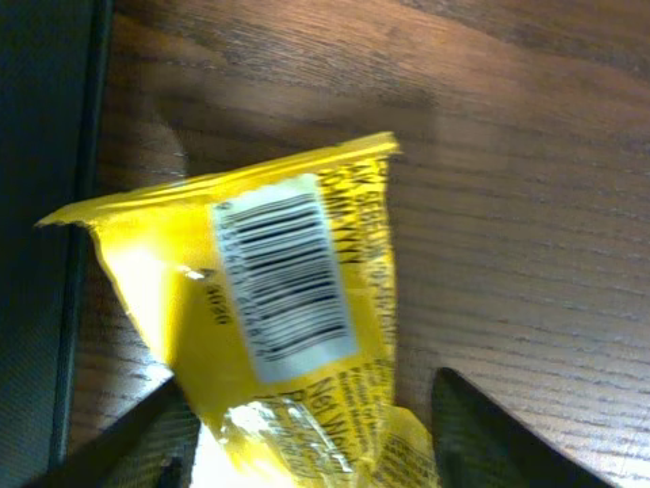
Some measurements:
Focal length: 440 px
Input: Is point [278, 229] out past 20 cm from the camera?
Output: No
Input: How much distance separates the camera from point [301, 57]? Answer in a sentence.
Output: Point [301, 57] sits about 9.7 cm away.
Input: Estimate the distance between the camera and point [558, 111]. Answer in a sentence.
Output: I'd say 10.2 cm.
